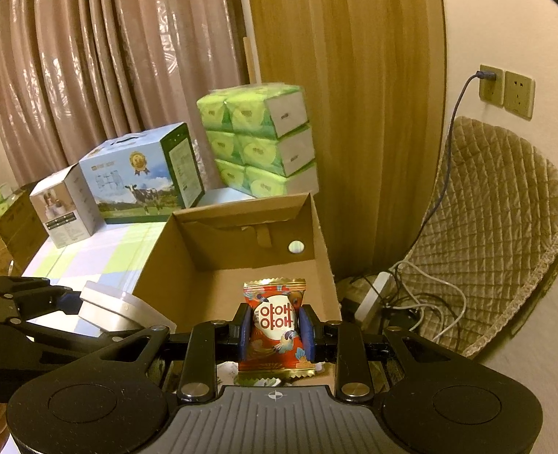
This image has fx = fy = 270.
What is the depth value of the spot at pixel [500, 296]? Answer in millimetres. Around 410 mm.
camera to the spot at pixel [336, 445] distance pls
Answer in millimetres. Around 38 mm.
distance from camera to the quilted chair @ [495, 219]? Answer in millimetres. Around 441 mm.
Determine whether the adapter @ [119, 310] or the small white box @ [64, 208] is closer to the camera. The adapter.
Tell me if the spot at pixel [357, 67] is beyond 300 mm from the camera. Yes.
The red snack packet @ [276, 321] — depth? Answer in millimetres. Around 132 mm.
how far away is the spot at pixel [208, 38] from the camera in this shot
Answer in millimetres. Around 1121 mm.
